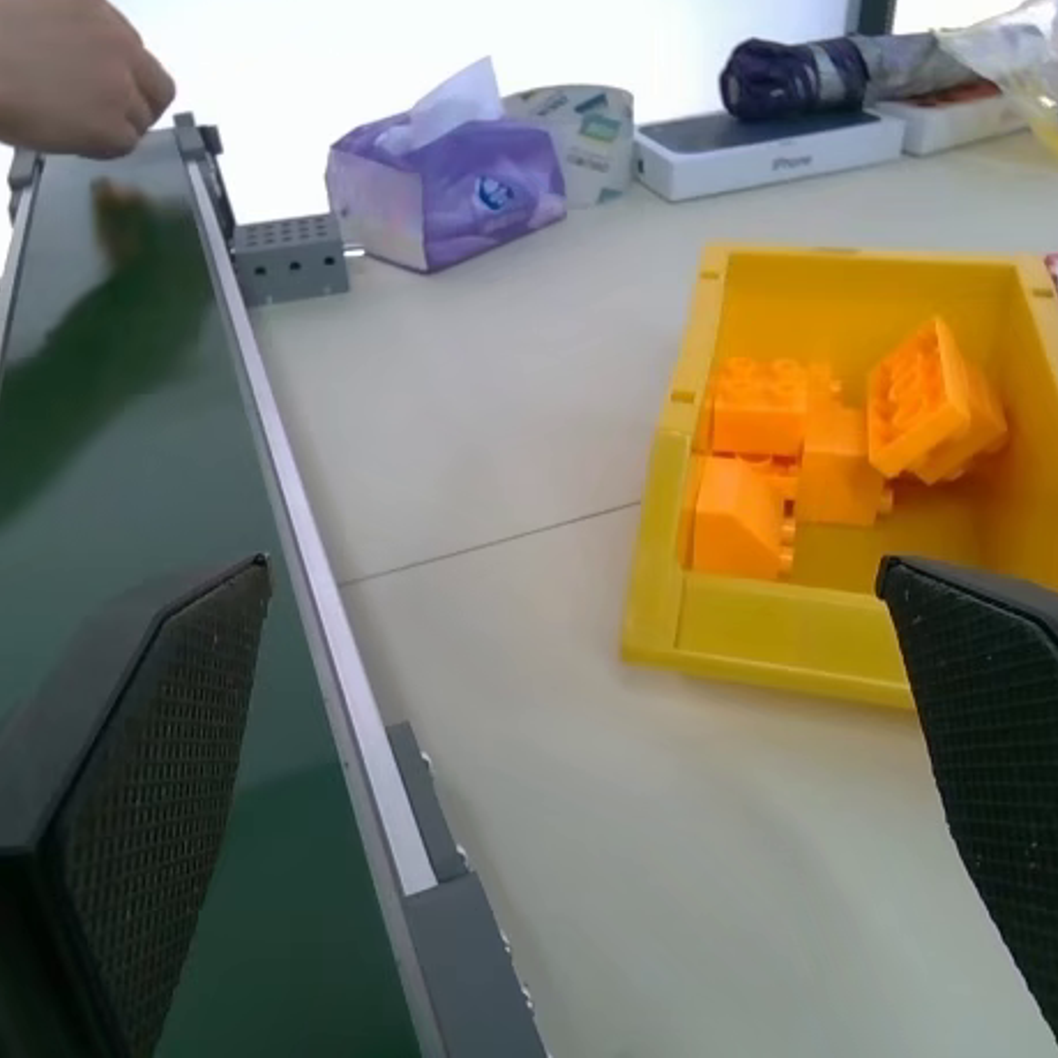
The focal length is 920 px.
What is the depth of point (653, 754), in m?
0.256
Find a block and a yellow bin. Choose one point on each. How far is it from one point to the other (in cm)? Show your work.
Block: pixel (840, 492), depth ≈ 31.3 cm
Yellow bin: pixel (1038, 515), depth ≈ 25.5 cm
Gap in the image plane ≈ 3.5 cm
Depth gap = 31.3 − 25.5 = 5.8 cm
Total distance = √(gap in the image plane² + depth gap²) = √(3.5² + 5.8²) = 6.8 cm
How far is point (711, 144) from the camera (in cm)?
61.3
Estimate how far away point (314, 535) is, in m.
0.236
